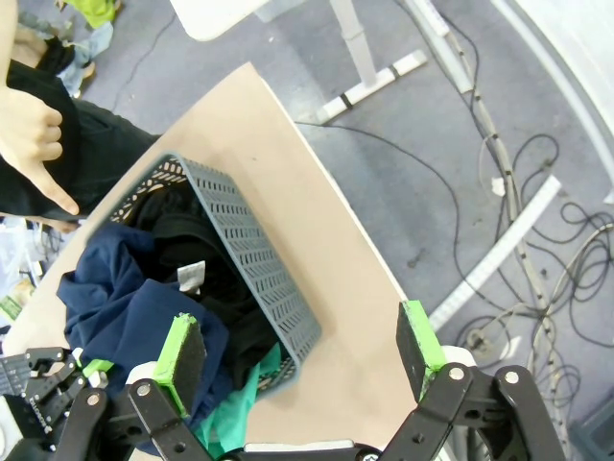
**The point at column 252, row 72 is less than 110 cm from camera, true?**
Yep

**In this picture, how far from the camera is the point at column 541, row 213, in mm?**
1100 mm

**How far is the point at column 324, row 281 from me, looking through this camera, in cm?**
45.9 cm

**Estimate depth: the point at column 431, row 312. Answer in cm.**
124.8 cm

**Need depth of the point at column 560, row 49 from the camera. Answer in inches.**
37.4 in

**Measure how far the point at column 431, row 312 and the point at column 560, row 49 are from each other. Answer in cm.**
118.2 cm

